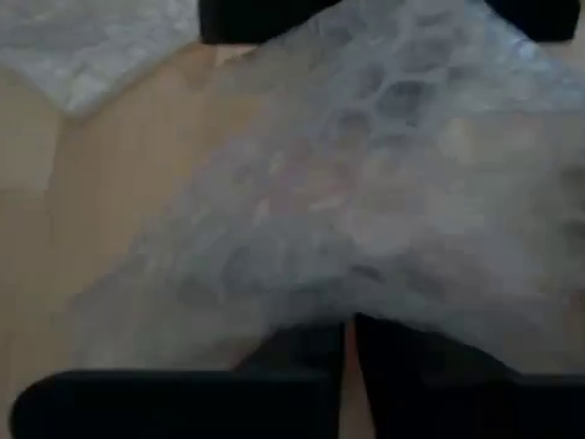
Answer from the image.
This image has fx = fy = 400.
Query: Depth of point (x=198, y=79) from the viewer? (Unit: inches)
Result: 11.6 inches
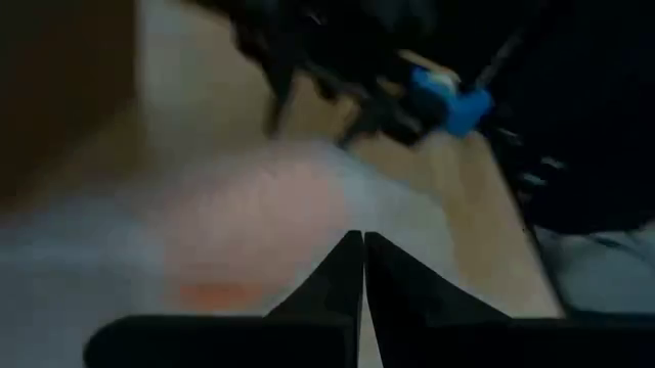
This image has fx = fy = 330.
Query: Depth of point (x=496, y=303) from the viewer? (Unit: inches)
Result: 11.4 inches
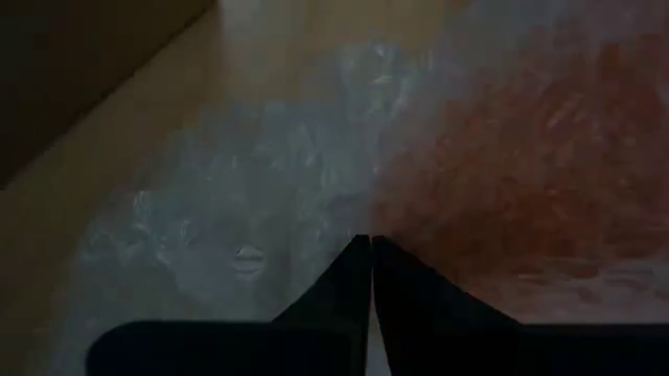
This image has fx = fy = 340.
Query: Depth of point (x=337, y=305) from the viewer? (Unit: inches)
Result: 2.5 inches
